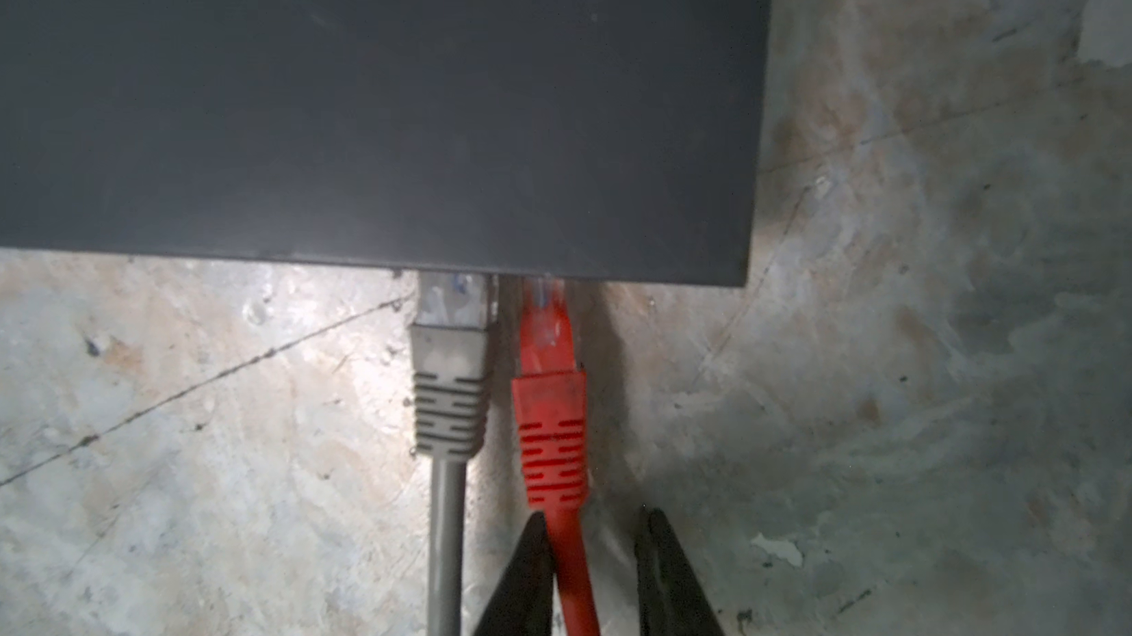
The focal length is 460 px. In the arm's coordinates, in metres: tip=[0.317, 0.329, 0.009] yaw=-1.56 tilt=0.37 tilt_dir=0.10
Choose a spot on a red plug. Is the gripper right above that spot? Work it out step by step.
Red plug: pixel (550, 428)
Going straight down, the gripper lands at: (588, 535)
Error right in the image ≈ -0.007 m
Error up in the image ≈ 0.025 m
Image right, in the arm's axes = (cos(yaw), sin(yaw)) = (cos(-1.56), sin(-1.56)) = (0.011, -1.000)
Image up, in the arm's axes = (-sin(yaw), cos(yaw)) = (1.000, 0.011)
Move = error right × image right + error up × image up = -0.007 × (0.011, -1.000) + 0.025 × (1.000, 0.011) = (0.025, 0.007) m
New position = tip + move = (0.317, 0.329) + (0.025, 0.007) = (0.342, 0.336) m
Length of the move = √(0.025² + 0.007²) = 0.026 m
Lined up (within 0.02 m)? 0.026 ≥ 0.02, so no
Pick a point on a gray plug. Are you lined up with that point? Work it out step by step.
Gray plug: pixel (452, 400)
Going straight down, the gripper lands at: (588, 535)
Error right in the image ≈ -0.023 m
Error up in the image ≈ 0.032 m
Image right, in the arm's axes = (cos(yaw), sin(yaw)) = (cos(-1.56), sin(-1.56)) = (0.011, -1.000)
Image up, in the arm's axes = (-sin(yaw), cos(yaw)) = (1.000, 0.011)
Move = error right × image right + error up × image up = -0.023 × (0.011, -1.000) + 0.032 × (1.000, 0.011) = (0.032, 0.023) m
New position = tip + move = (0.317, 0.329) + (0.032, 0.023) = (0.349, 0.352) m
Length of the move = √(0.032² + 0.023²) = 0.039 m
Lined up (within 0.02 m)? 0.039 ≥ 0.02, so no
